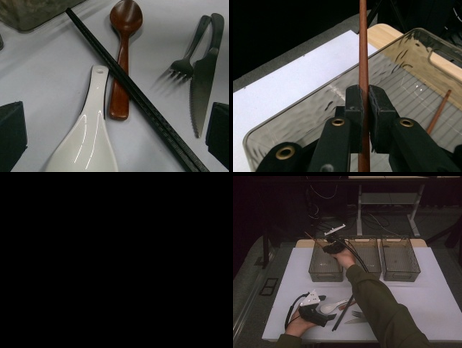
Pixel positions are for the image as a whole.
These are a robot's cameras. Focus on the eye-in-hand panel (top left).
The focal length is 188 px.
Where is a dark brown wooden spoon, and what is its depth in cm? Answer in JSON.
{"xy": [123, 48], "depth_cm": 19.9}
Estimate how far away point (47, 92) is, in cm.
16.4
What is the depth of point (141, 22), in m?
0.234
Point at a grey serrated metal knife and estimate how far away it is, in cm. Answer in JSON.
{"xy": [205, 74], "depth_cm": 19.4}
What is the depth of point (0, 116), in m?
0.071
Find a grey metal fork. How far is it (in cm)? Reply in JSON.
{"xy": [189, 53], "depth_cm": 21.8}
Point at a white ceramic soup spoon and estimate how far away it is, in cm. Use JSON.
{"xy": [85, 151], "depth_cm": 12.2}
